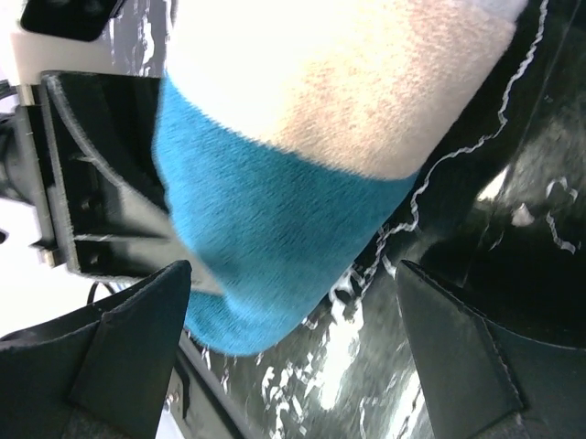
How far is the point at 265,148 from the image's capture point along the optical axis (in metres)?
0.106

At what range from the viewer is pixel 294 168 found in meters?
0.109

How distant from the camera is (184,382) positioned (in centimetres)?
40.9

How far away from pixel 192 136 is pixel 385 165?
6.1cm

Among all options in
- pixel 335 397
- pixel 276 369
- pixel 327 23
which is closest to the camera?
pixel 327 23

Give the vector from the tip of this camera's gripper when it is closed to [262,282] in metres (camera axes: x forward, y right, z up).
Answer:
(-0.008, -0.012, -0.004)

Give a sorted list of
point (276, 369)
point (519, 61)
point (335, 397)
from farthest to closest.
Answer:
point (276, 369) → point (335, 397) → point (519, 61)

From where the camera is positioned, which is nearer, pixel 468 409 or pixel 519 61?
pixel 468 409

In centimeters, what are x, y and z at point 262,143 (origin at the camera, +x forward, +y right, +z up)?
(10.5, -1.0, 2.4)

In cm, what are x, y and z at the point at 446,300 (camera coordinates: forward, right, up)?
(10.2, 4.3, -2.2)

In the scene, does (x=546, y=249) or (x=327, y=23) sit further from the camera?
(x=546, y=249)

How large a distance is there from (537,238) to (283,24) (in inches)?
4.06

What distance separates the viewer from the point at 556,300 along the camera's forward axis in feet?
0.380

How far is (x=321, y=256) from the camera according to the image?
13.5cm

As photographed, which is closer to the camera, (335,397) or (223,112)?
(223,112)

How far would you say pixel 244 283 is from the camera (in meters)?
0.143

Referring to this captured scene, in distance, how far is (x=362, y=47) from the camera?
0.089 metres

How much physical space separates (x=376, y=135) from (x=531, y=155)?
5.5 centimetres

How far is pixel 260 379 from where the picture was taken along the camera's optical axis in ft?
0.917

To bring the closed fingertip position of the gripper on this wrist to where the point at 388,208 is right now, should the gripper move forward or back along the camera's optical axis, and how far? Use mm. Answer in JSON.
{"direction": "back", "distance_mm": 20}

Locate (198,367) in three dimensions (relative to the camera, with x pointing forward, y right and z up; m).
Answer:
(0.402, -0.111, -0.162)

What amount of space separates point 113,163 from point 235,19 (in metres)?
0.102

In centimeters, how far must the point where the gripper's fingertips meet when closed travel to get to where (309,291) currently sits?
1.2

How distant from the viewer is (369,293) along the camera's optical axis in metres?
0.179

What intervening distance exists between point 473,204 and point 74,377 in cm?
13.1

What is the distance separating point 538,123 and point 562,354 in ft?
0.271

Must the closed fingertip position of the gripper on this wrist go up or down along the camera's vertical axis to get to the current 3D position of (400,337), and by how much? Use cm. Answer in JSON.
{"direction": "down", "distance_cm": 3.4}
